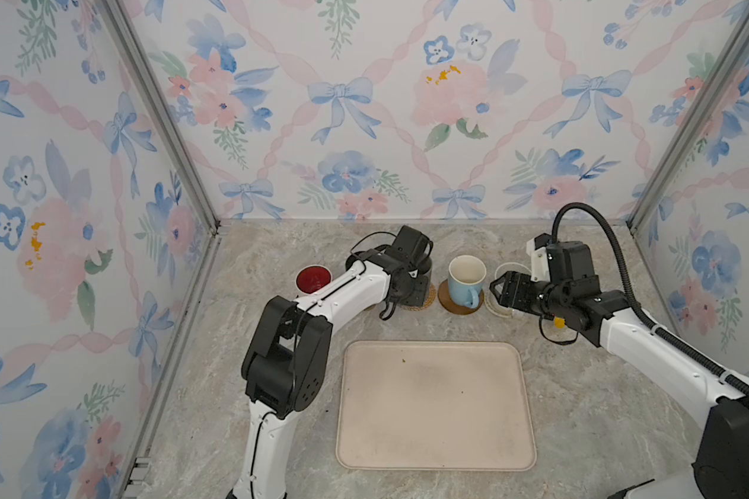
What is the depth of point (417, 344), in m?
0.976
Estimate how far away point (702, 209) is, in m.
1.021
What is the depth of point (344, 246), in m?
1.175
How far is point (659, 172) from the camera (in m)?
1.113
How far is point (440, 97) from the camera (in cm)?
98.9
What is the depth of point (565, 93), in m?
0.984
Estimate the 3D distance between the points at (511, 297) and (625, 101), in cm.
56.6
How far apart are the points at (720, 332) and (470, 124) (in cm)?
70.8
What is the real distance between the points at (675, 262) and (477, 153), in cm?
56.1
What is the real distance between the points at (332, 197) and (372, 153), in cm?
18.2
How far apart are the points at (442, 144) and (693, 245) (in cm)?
63.4
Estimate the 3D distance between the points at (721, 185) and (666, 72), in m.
0.270
